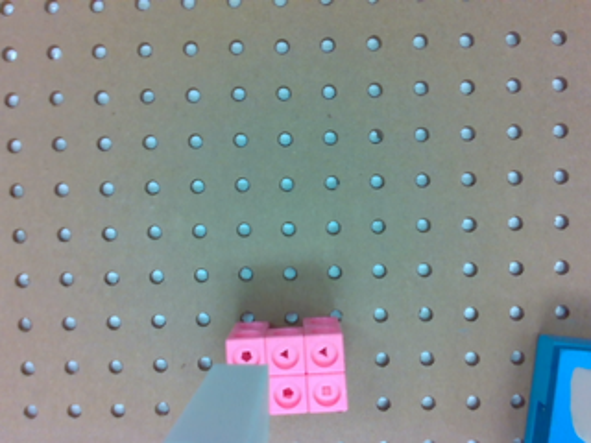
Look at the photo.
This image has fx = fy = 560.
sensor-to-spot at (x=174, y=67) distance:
31.5 centimetres
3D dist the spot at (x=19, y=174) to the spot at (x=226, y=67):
13.0 centimetres
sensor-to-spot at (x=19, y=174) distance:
32.0 centimetres
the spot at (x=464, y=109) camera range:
31.5 centimetres
